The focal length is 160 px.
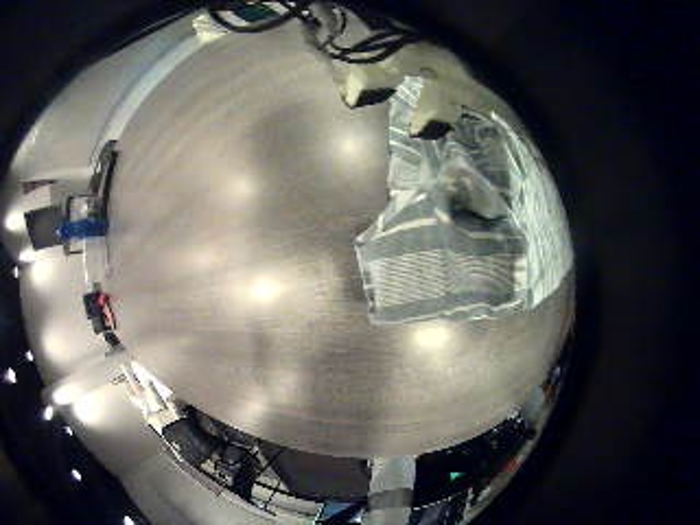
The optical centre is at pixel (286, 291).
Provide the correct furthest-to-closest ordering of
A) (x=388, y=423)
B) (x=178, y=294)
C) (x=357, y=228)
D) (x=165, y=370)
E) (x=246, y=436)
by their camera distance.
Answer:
1. (x=246, y=436)
2. (x=165, y=370)
3. (x=178, y=294)
4. (x=388, y=423)
5. (x=357, y=228)

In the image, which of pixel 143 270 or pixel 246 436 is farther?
pixel 246 436

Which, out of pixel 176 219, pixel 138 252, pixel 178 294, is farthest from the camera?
pixel 138 252

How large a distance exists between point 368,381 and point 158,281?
13.83 inches

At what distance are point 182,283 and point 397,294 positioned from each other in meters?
0.256

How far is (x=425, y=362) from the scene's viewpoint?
11.4 cm

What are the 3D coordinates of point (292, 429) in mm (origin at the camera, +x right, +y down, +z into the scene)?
(11, 210, 200)

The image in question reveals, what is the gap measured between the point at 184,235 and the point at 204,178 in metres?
0.081

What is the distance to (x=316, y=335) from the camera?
15.2 centimetres

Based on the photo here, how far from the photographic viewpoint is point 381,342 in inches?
5.06

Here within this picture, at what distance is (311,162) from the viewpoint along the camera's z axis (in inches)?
4.67

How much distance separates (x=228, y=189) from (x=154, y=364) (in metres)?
0.514

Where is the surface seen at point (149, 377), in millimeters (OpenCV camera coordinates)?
(-1626, 1040, 1456)

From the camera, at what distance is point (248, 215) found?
153mm

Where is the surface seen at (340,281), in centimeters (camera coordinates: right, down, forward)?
(4.6, -0.8, 13.3)

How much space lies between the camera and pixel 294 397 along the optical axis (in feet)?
0.596

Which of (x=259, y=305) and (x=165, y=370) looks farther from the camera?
(x=165, y=370)

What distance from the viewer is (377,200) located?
0.107m

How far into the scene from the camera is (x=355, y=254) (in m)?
0.123

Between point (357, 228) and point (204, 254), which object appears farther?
point (204, 254)

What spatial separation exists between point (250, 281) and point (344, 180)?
0.129 m

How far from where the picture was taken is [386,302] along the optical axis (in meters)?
0.067

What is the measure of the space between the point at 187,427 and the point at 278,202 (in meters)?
1.444
